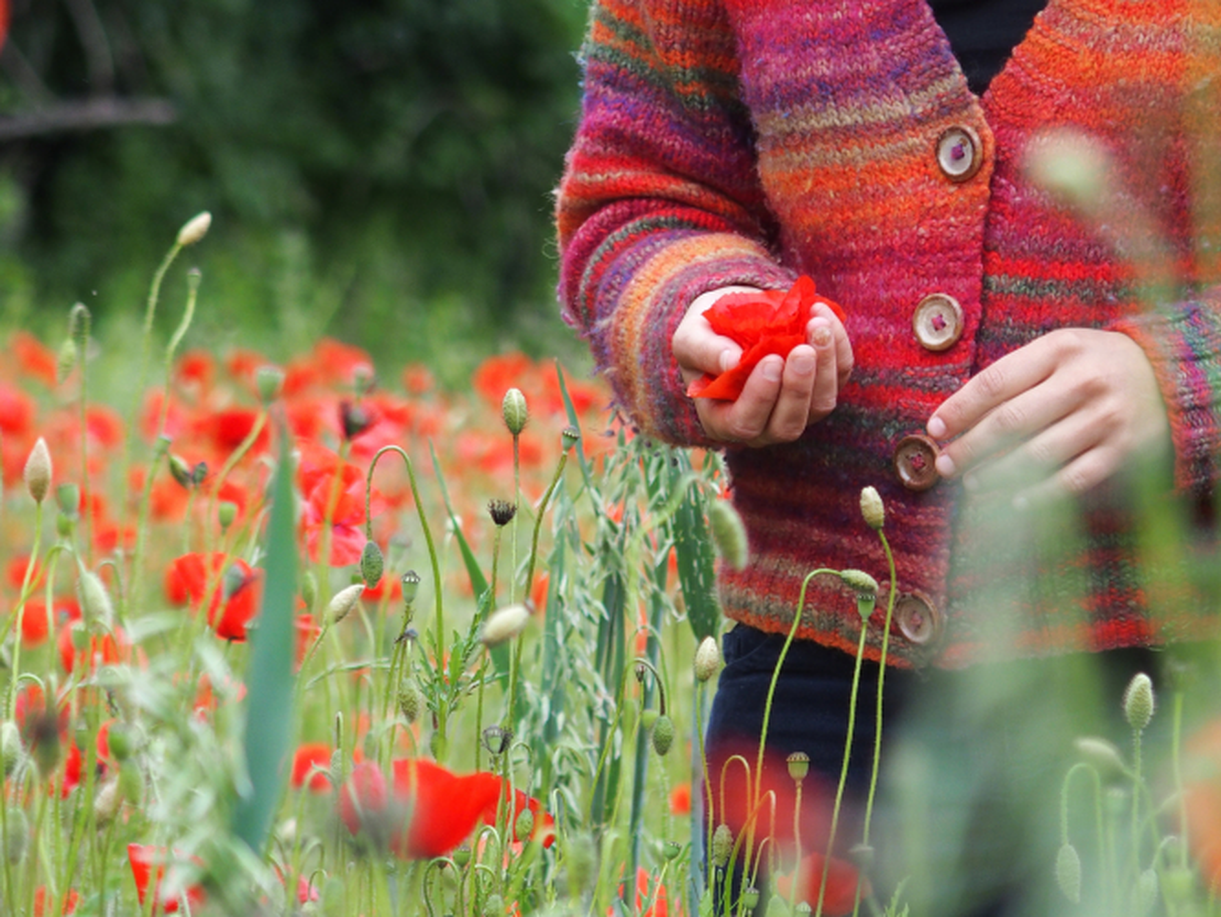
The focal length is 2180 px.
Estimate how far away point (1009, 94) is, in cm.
117.6
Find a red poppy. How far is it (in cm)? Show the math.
Location: (428, 807)
Opposite edges: (340, 802), (550, 817)
Span in the image = sqrt((550 - 340)^2 + (817 - 802)^2) = 211 px
Physical span: about 8.5 cm
Depth = focal length * physical span / span in the image = 2180 * 8.5 / 211 = 87.8 cm
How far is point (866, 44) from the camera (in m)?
1.185
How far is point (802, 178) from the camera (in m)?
1.224
